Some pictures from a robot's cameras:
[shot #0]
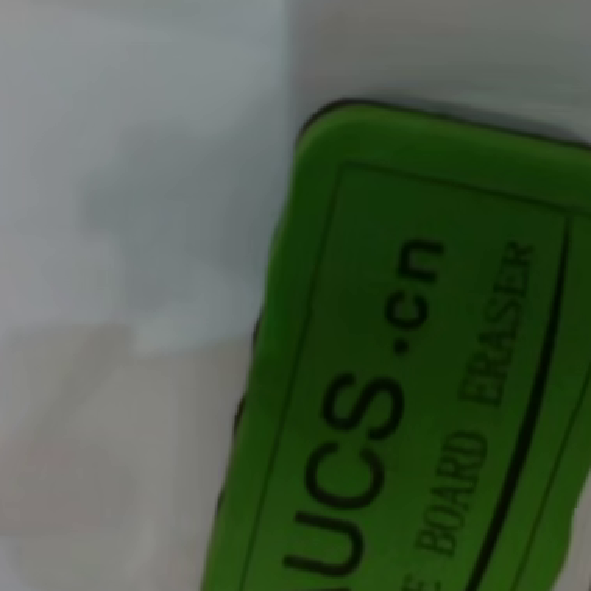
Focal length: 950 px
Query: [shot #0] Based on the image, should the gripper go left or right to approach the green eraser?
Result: right
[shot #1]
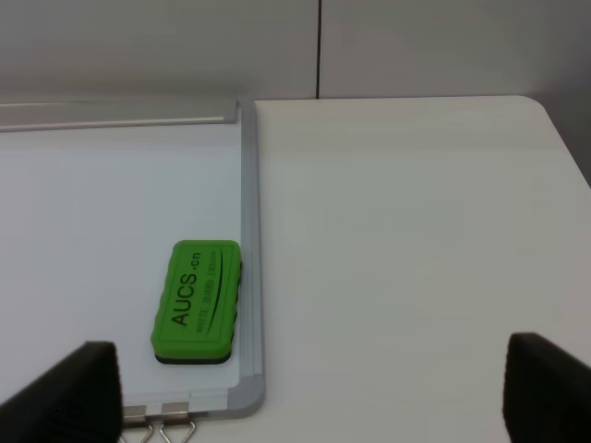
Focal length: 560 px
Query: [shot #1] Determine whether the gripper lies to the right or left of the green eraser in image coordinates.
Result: right
